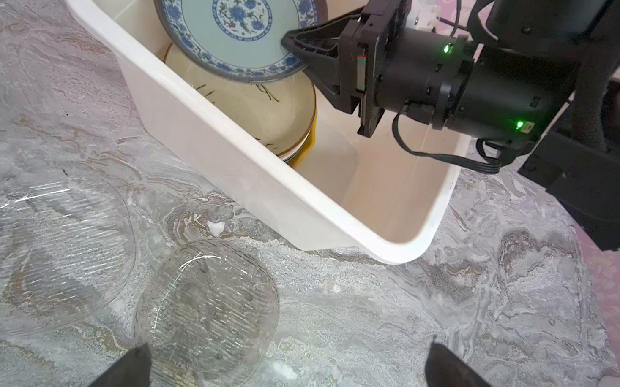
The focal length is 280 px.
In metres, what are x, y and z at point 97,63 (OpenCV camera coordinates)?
(-0.267, -0.152, 0.339)

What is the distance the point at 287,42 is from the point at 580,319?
0.696 meters

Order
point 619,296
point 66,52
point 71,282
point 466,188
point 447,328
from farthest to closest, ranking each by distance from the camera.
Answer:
point 619,296
point 466,188
point 447,328
point 66,52
point 71,282

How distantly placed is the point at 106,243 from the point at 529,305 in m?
0.657

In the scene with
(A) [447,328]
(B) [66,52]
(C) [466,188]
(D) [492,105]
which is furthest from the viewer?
(C) [466,188]

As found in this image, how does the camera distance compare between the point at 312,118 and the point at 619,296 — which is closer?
the point at 312,118

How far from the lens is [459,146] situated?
28.2 centimetres

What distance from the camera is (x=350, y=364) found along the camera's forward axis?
36.9 cm

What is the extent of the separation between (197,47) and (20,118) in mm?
233

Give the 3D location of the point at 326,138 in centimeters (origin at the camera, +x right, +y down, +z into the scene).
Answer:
(2.3, -7.9, 44.1)

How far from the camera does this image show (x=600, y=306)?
60.0 cm

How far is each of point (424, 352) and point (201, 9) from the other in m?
0.476

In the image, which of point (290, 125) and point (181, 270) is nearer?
point (181, 270)

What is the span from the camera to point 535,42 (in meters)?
0.166

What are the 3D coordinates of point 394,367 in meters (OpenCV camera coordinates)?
(0.112, 0.220, 0.391)

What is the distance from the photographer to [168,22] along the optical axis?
22.6cm

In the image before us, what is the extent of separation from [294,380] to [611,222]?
1.031 ft

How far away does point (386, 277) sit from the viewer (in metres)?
0.424

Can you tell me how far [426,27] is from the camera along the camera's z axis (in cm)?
24.7

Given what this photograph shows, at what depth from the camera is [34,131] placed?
0.961 ft

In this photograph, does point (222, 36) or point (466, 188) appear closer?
point (222, 36)

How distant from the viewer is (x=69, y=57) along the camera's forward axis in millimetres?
328
